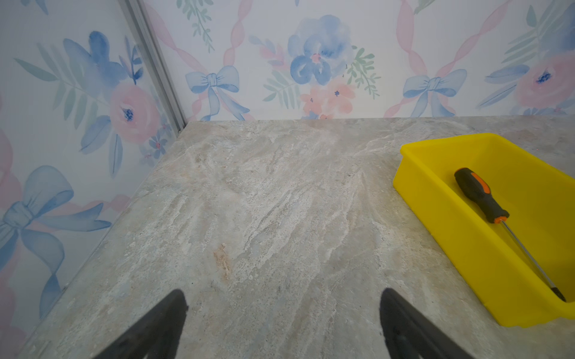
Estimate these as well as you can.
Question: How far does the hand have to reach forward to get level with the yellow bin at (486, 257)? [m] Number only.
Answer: 0.098

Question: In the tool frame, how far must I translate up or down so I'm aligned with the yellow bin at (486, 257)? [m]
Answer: down 0.078

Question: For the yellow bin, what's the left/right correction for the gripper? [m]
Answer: right 0.224

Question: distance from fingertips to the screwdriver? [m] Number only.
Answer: 0.385

